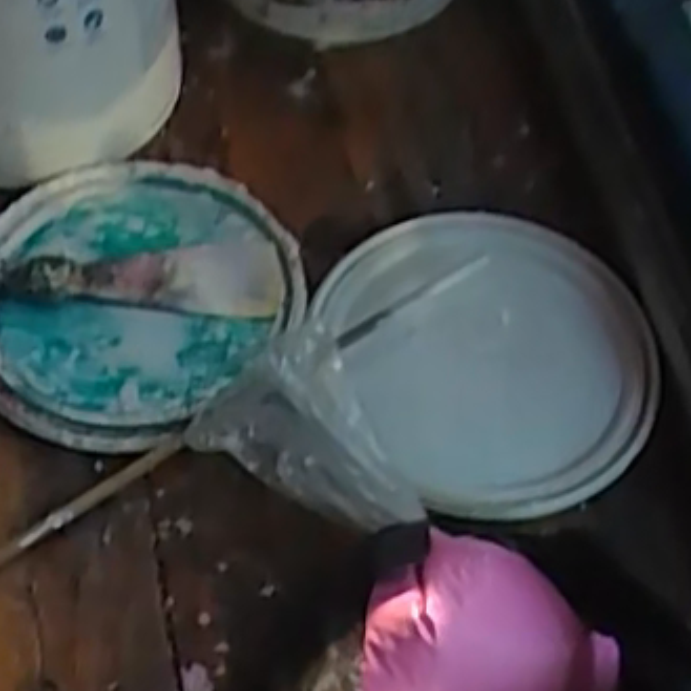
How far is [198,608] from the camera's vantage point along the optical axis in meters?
0.561

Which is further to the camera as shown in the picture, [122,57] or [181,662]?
[122,57]

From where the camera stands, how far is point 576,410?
62.5 cm

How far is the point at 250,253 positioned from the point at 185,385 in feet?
0.290

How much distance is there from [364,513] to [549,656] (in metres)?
0.108

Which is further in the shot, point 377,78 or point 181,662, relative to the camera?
point 377,78

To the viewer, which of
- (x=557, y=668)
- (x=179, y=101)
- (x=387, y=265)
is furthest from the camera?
(x=179, y=101)

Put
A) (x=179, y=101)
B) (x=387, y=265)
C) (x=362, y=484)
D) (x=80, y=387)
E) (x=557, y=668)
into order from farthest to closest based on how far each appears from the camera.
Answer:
1. (x=179, y=101)
2. (x=387, y=265)
3. (x=80, y=387)
4. (x=362, y=484)
5. (x=557, y=668)

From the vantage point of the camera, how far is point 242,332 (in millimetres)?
627

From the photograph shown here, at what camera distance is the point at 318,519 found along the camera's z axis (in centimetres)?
56.3

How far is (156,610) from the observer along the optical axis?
56.1cm

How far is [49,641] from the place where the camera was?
54.9 centimetres

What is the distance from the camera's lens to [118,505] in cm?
58.5

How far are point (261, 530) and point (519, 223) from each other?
24.1 cm

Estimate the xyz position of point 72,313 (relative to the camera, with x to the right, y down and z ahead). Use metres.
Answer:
(-0.141, -0.016, 0.625)

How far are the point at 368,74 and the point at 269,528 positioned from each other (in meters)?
0.339

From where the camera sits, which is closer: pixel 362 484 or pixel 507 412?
pixel 362 484

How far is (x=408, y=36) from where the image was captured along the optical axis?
815 mm

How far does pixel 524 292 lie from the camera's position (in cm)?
65.7

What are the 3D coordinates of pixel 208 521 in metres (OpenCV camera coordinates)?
(-0.066, 0.085, 0.583)

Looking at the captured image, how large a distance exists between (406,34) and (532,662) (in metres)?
0.473

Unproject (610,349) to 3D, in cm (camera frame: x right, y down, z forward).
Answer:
(13.8, 0.3, 64.0)

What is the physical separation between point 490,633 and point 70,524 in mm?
212
